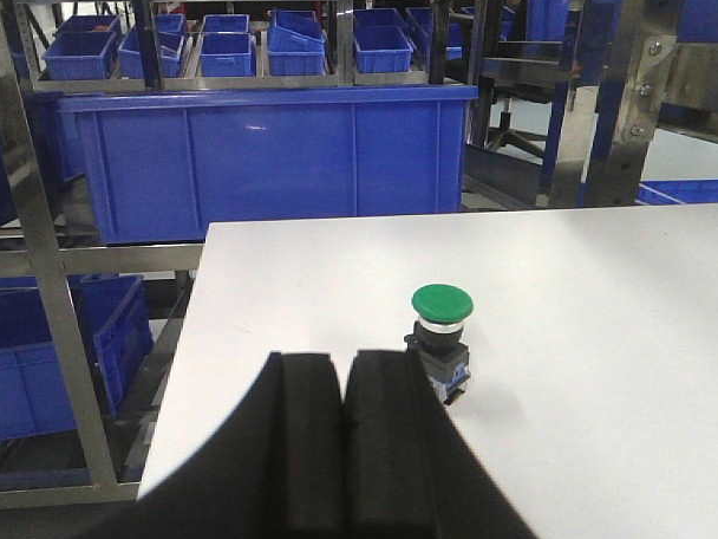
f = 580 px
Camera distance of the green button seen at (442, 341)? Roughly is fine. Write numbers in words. Thirty-six centimetres
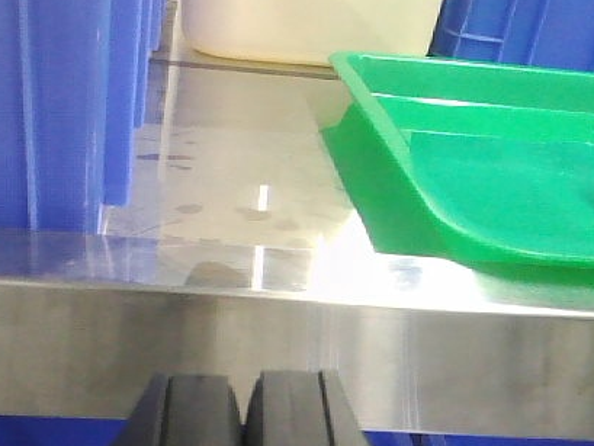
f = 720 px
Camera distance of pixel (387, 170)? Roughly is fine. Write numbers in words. Thirty-seven centimetres
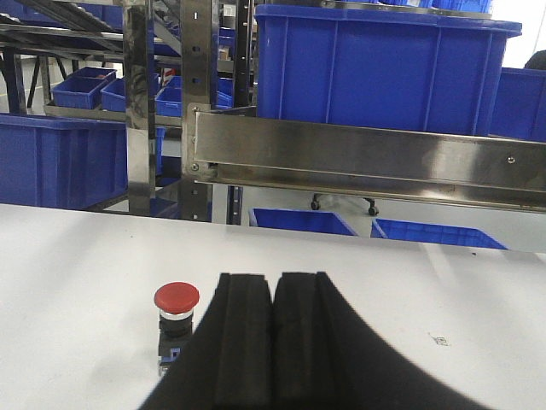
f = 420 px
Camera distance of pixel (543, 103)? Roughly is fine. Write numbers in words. Ninety-nine centimetres
